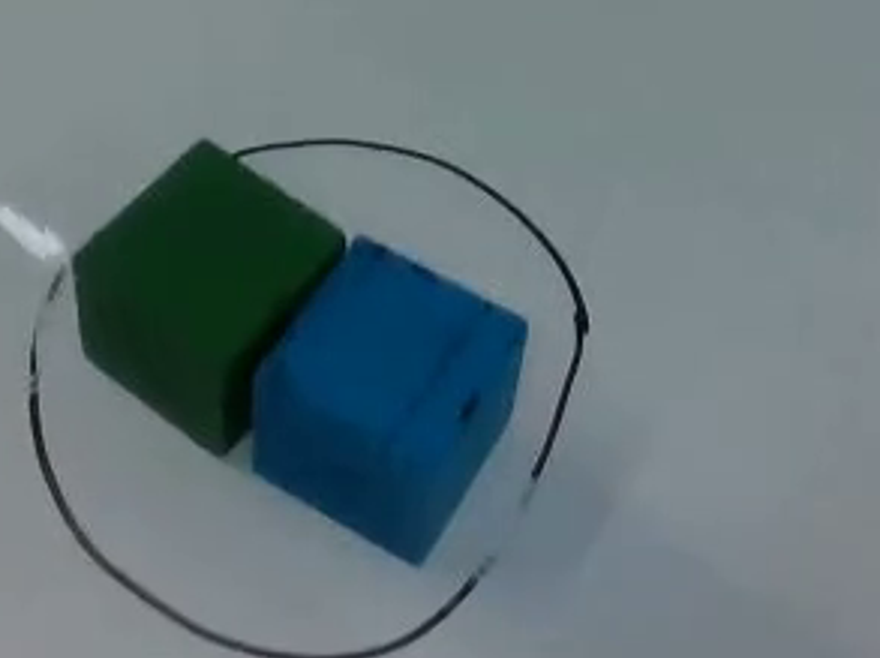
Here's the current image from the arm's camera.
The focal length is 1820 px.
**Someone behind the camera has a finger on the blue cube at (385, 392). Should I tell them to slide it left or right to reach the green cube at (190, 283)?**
left

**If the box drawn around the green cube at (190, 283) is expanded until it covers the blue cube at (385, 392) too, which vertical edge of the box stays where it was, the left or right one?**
left

